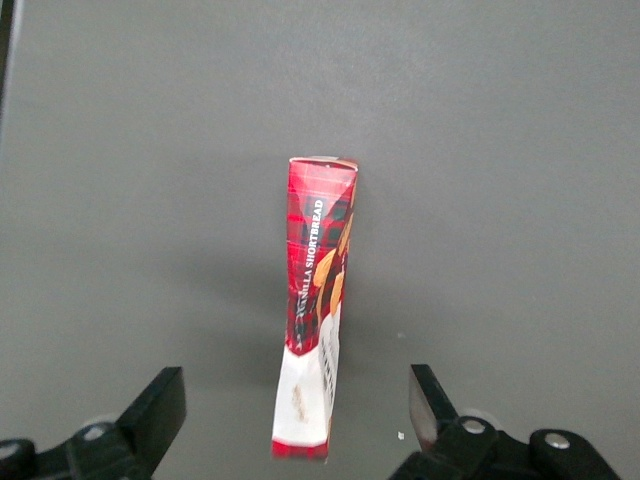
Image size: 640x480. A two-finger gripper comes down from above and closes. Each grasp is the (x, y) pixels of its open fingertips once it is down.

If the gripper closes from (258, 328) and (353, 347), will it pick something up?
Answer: Yes

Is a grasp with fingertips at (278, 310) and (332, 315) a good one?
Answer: Yes

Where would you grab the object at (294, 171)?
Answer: [[275, 307], [335, 313]]

